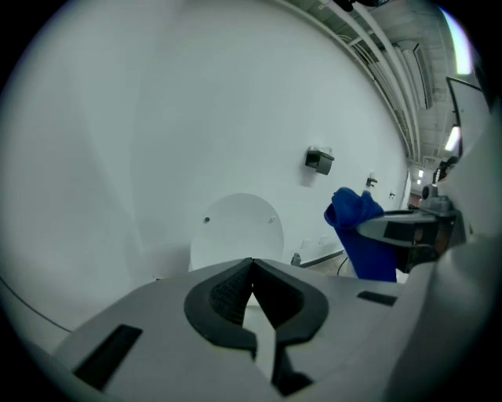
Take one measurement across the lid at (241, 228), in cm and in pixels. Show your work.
True span ≈ 31.6 cm
Edges: (195, 234), (281, 224)
Span in the image = sqrt((281 - 195)^2 + (234 - 224)^2) = 87 px
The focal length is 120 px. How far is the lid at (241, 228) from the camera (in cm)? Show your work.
Distance = focal length * true span / span in the image = 120 * 31.6 / 87 = 43.6 cm
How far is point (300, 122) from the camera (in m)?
0.640
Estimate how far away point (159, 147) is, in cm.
46.6
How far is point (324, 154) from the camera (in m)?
0.637
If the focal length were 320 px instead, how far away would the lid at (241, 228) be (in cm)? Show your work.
Distance = focal length * true span / span in the image = 320 * 31.6 / 87 = 116.2 cm
